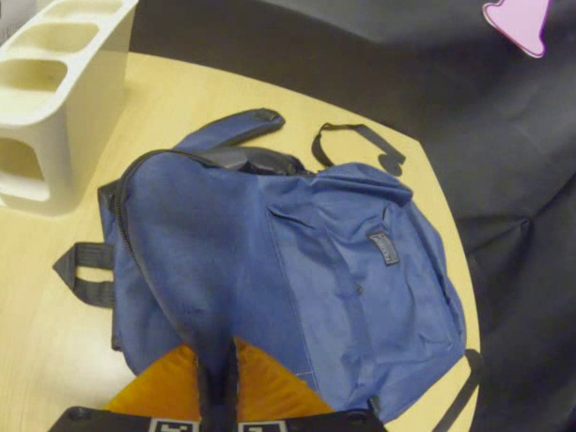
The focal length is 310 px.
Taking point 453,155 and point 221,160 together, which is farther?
point 453,155

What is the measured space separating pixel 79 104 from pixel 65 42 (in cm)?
12.0

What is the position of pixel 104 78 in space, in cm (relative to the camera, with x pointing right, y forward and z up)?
(-19.4, 27.3, 18.3)

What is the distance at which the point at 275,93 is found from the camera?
58.0 centimetres

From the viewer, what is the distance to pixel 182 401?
0.080 meters

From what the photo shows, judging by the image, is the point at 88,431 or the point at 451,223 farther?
the point at 451,223

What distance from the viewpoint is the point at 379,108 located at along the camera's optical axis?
63.3 cm

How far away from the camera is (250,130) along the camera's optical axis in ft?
1.473

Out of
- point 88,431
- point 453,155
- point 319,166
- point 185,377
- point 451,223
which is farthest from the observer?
point 453,155

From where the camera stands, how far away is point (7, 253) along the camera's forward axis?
0.233 meters

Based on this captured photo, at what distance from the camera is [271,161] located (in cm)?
37.0

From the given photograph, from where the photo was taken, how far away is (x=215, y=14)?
1.434ft

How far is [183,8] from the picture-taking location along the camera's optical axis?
422 mm

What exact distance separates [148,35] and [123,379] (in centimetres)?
65.4

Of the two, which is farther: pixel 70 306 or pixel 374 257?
pixel 374 257

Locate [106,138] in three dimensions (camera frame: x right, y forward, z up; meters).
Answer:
(-0.238, 0.355, 0.125)

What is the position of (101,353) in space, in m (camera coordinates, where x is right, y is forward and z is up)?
(-0.173, 0.233, -0.154)

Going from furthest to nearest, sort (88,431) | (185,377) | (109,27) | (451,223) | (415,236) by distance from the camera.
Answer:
(451,223)
(415,236)
(109,27)
(185,377)
(88,431)

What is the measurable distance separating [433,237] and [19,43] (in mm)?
552

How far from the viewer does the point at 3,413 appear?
5.45 inches

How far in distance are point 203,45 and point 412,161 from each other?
512 mm

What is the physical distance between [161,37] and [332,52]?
1.081 ft

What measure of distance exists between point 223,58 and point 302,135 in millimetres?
243
